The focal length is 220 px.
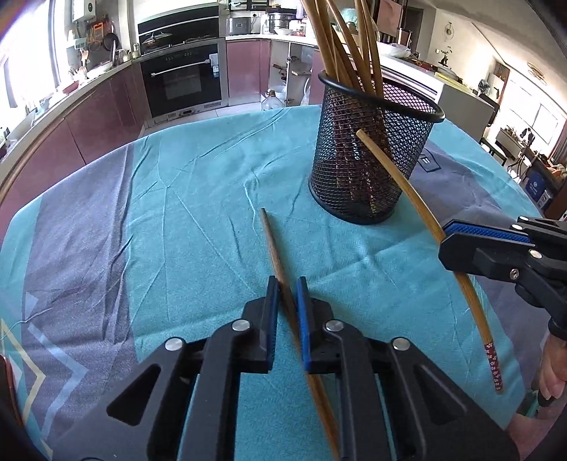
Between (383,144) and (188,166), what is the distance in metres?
0.171

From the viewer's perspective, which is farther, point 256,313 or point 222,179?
point 222,179

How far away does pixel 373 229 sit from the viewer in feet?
0.517

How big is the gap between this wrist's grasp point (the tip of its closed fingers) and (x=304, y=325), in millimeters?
51

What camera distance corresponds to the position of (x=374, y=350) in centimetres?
6.7

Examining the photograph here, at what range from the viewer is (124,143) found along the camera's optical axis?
3.828 ft

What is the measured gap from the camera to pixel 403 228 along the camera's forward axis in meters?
0.160

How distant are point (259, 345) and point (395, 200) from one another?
143mm

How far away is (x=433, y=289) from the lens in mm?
126

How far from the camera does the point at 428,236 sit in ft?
0.511

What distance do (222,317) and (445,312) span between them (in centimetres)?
14.9

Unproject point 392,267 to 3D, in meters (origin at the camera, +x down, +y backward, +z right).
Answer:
(0.027, -0.138, 0.075)

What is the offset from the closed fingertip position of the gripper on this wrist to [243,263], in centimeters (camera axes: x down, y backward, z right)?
(-1.3, -0.5, -2.6)

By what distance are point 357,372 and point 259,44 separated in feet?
7.742

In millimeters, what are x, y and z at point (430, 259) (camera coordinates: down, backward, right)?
(24, -142, 114)

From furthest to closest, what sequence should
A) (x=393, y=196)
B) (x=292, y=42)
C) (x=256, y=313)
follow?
(x=292, y=42) > (x=393, y=196) > (x=256, y=313)

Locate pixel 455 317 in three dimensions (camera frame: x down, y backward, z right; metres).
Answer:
(0.065, -0.112, 0.123)

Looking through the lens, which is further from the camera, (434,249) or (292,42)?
(292,42)

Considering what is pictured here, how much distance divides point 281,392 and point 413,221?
163 millimetres

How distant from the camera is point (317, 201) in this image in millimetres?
171

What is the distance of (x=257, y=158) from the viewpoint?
0.203 m

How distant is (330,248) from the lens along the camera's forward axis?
14.6 cm

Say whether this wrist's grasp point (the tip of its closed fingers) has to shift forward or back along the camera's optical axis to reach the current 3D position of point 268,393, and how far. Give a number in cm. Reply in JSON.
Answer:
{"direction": "back", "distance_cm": 4.2}

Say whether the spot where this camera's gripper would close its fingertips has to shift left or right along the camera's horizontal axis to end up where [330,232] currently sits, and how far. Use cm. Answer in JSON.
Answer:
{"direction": "right", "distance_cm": 3.3}

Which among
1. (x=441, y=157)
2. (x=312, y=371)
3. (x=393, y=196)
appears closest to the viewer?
(x=312, y=371)

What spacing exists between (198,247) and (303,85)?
1673 millimetres

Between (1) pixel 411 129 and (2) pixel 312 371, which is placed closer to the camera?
(2) pixel 312 371
